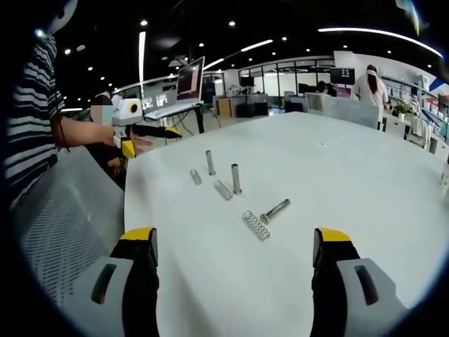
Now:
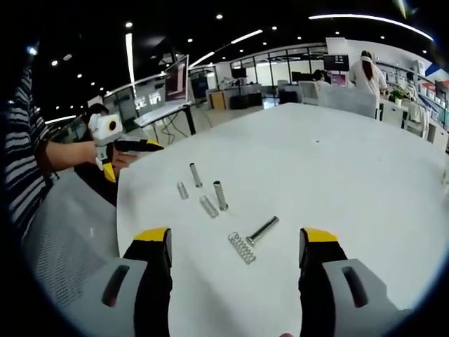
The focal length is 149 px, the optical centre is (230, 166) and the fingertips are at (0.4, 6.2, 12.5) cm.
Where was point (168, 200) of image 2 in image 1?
[181, 185]
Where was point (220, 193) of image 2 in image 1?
[236, 176]
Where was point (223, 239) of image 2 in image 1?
[237, 218]
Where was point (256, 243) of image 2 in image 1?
[270, 221]
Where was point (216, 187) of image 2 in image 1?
[233, 169]
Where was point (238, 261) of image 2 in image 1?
[252, 237]
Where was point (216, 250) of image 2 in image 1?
[230, 227]
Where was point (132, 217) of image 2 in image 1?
[143, 199]
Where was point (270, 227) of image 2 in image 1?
[283, 207]
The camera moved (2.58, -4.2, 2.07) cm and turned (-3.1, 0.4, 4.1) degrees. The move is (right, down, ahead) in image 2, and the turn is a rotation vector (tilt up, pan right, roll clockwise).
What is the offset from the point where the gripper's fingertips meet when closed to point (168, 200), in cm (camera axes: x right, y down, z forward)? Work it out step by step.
In image 1: (181, 185)
Lens distortion: too large to triangulate
Depth by eye: about 30.3 cm
Right of the camera: about -13.7 cm
Down from the camera: about 7.5 cm
From the fingertips = (right, down, depth) - fingertips = (-13.7, 7.5, 30.3) - (0.4, 6.2, 12.5) = (-14.1, 1.3, 17.8) cm
If I closed now, would that point be between the fingertips? no
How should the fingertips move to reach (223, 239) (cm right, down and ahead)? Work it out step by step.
In image 1: (237, 218)
Lens distortion: too large to triangulate
Depth by eye: about 20.4 cm
Right of the camera: about -1.1 cm
Down from the camera: about 10.9 cm
From the fingertips = (right, down, depth) - fingertips = (-1.1, 10.9, 20.4) - (0.4, 6.2, 12.5) = (-1.5, 4.7, 7.9) cm
If I closed now, would that point be between the fingertips? no
